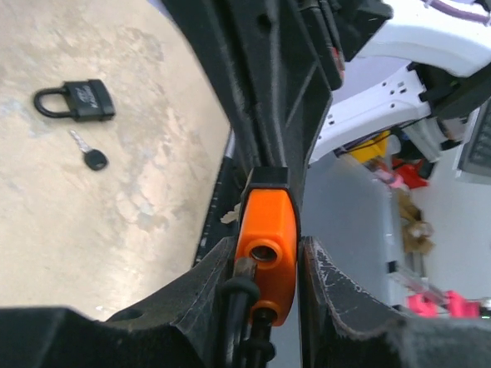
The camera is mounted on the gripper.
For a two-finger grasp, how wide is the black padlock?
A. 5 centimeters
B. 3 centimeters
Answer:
A. 5 centimeters
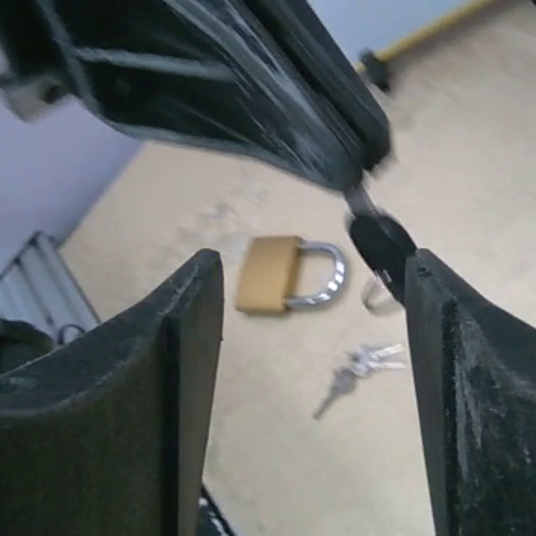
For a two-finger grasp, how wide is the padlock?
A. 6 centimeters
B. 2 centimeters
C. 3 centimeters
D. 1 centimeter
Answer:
A. 6 centimeters
